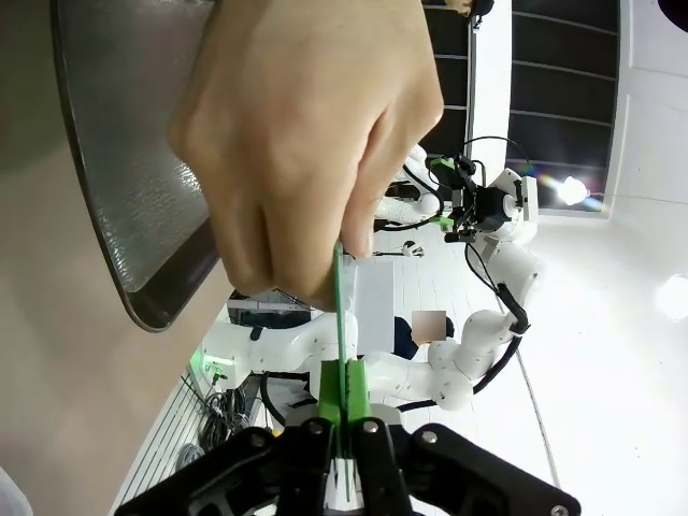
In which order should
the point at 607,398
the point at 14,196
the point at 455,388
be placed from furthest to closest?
the point at 607,398, the point at 455,388, the point at 14,196

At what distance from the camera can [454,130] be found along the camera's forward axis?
5.40m

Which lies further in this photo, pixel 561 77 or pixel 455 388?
pixel 561 77

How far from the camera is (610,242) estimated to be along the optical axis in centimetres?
454.2

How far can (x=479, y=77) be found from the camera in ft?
15.89

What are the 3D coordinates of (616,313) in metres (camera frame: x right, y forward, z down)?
(2.956, 3.481, 0.551)

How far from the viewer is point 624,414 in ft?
8.27

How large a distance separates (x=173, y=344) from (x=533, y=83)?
18.942ft

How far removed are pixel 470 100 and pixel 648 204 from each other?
2.99m

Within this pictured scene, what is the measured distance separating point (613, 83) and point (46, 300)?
6.56 m

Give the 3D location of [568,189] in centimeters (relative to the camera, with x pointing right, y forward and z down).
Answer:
(336.5, 512.4, -110.2)

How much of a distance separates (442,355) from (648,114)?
542.9cm

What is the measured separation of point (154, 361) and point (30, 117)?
0.38 m

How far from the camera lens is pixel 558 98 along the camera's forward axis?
186.08 inches

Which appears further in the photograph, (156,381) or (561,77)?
(561,77)

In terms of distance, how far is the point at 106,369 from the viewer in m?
0.41

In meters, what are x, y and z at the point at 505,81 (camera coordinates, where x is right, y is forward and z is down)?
(2.289, 4.789, -2.587)

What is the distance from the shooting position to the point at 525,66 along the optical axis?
15.127 feet

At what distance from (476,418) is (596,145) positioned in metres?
4.65

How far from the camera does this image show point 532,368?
123.55 inches

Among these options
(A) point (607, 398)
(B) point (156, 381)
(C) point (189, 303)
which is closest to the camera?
(B) point (156, 381)

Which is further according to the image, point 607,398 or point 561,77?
point 561,77

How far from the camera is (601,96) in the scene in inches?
178.87
